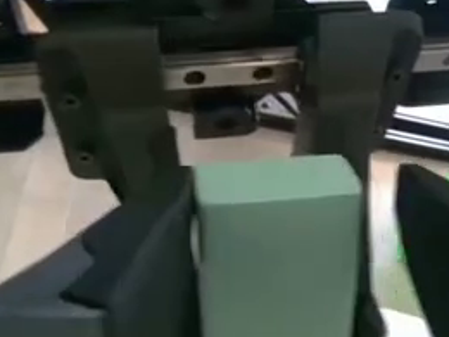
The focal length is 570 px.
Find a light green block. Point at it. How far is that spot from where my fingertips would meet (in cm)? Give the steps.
Where the fingertips would meet: pixel (309, 194), depth ≈ 10.9 cm
Light green block: pixel (280, 208), depth ≈ 9.1 cm
Forward = object depth − fingertip depth = 9.1 − 10.9 = -1.8 cm
Right of the fingertips ≈ -0.6 cm
Down from the fingertips ≈ -0.1 cm
Straight-line distance = √(forward² + right² + down²) = √((-1.8)² + (-0.6)² + (-0.1)²) = 1.9 cm
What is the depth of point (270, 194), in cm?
9.2
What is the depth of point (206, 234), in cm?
9.1
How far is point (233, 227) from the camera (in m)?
0.091
